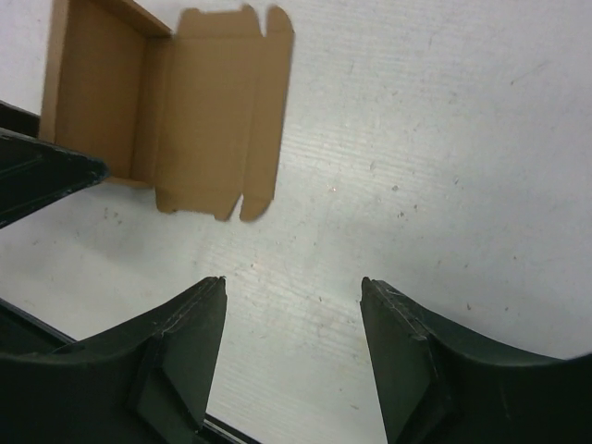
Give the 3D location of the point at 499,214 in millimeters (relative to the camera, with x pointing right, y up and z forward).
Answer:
(127, 4, 224)

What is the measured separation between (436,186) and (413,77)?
7.5 centimetres

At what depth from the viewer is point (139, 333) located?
8.1cm

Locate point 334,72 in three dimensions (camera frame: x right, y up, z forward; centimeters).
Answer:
(2.9, 10.5, 25.7)

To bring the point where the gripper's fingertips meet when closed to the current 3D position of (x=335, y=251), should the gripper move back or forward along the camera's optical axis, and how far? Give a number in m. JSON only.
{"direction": "forward", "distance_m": 0.105}

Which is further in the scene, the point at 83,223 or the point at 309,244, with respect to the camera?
the point at 83,223

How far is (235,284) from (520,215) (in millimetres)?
198

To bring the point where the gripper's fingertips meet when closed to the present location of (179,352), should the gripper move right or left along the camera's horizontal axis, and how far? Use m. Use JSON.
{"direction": "left", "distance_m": 0.024}

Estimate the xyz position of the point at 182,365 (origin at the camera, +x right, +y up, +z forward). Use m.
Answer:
(-0.027, -0.035, 0.088)

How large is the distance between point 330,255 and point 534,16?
19.6cm

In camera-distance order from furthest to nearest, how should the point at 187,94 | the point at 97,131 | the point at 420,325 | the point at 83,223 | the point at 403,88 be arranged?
1. the point at 83,223
2. the point at 187,94
3. the point at 97,131
4. the point at 403,88
5. the point at 420,325

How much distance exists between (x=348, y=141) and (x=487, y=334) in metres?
0.153

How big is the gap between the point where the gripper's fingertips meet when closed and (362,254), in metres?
0.111

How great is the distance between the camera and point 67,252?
0.328 meters

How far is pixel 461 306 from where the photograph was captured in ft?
0.751

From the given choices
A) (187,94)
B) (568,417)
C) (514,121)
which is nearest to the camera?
(568,417)

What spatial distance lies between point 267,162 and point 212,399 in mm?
187

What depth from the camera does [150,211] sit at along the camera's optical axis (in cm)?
30.2

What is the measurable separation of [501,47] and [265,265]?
0.693 ft

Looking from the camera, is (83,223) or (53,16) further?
(83,223)

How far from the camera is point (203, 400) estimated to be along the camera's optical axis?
0.356 ft

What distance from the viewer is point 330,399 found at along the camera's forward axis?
25.3 centimetres

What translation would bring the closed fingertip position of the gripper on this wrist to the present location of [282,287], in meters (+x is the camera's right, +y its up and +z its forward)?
(-0.005, -0.030, 0.116)

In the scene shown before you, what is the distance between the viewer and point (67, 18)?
0.746 feet

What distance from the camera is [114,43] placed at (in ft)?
0.880

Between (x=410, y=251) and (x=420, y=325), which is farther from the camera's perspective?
(x=410, y=251)

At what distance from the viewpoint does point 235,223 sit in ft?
0.912
